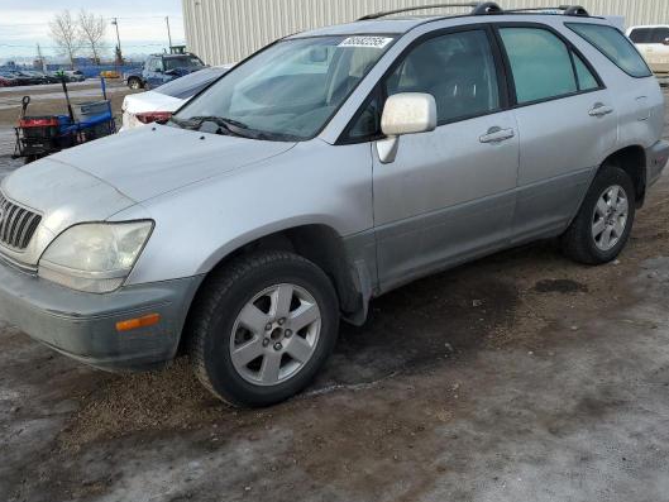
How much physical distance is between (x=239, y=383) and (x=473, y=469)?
1.06 metres

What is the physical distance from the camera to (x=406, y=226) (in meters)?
3.50

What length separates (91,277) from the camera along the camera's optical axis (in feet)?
8.89

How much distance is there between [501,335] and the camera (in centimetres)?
393

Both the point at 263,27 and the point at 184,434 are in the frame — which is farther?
the point at 263,27

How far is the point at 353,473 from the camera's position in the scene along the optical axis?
2713mm

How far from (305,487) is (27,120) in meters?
7.30

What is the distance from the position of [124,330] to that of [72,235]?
1.49ft

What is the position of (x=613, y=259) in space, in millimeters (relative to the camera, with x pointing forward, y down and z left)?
(5024, 65, -2053)

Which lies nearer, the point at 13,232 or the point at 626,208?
the point at 13,232

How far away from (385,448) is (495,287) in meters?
2.07

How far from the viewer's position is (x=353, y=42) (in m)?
3.79

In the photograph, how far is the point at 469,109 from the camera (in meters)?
3.78

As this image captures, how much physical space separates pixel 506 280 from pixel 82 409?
2.89 meters

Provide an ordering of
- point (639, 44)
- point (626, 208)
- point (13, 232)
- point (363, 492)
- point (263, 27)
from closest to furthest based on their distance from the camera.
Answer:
point (363, 492)
point (13, 232)
point (626, 208)
point (639, 44)
point (263, 27)

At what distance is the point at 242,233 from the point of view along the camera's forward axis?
2.86 meters

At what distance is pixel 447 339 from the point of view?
153 inches

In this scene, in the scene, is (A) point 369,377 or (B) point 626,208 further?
(B) point 626,208

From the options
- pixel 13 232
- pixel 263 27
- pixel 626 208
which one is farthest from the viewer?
pixel 263 27

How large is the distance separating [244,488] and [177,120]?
88.0 inches

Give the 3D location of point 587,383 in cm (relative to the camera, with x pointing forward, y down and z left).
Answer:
(334, 65, -123)

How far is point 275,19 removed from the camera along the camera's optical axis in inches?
1114

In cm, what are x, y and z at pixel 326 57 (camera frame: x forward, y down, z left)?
(382, -109, 4)
